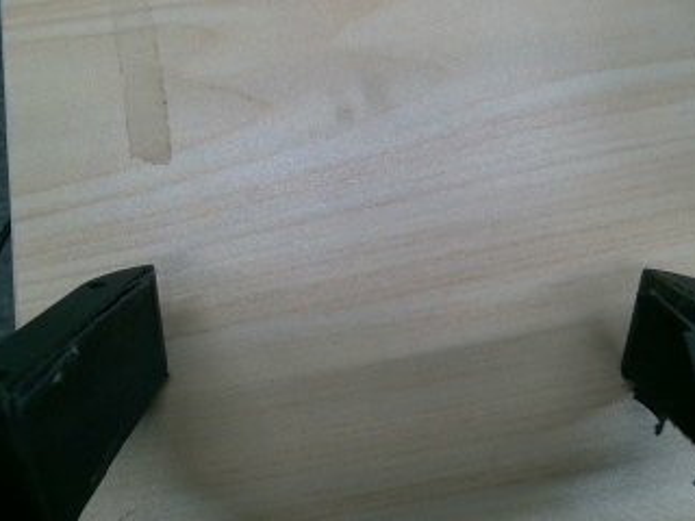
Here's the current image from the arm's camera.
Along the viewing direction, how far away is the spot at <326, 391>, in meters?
About 0.095 meters from the camera.
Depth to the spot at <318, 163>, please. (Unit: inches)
Estimated at 4.1 inches.
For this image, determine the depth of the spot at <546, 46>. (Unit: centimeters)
Depth: 11.0 centimeters.
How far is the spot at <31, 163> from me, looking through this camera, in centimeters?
I'd say 10.5 centimeters.
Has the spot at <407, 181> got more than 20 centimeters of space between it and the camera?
no
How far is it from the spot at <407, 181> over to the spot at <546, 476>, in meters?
It comes to 0.066 meters.
